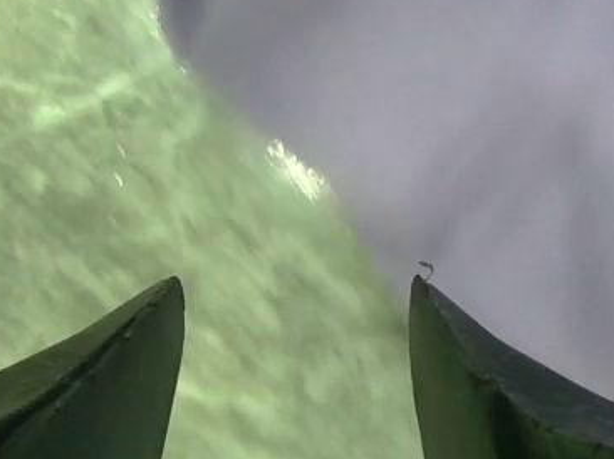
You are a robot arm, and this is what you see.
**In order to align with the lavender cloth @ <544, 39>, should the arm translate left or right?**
right

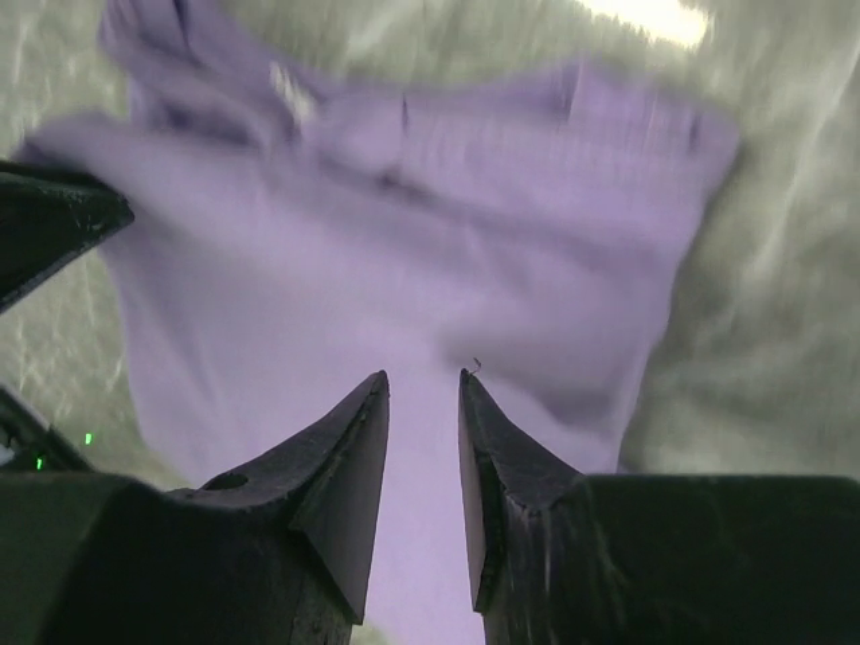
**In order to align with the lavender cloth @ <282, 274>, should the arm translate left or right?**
left

